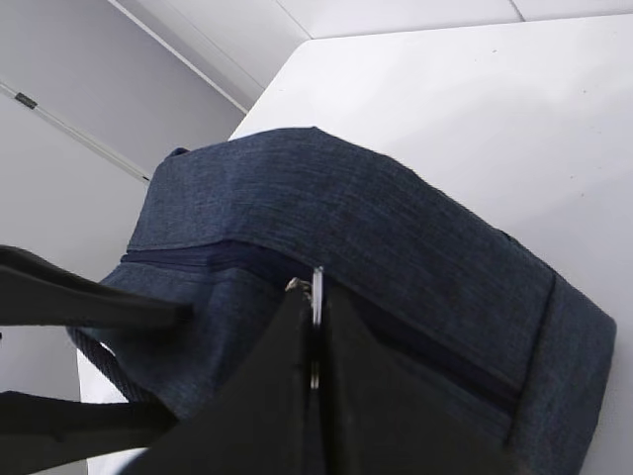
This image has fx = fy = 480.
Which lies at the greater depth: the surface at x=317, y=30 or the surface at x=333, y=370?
the surface at x=317, y=30
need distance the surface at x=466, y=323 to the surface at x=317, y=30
67 cm
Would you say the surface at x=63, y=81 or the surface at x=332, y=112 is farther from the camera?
the surface at x=63, y=81
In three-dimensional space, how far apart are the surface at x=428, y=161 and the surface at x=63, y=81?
111 cm
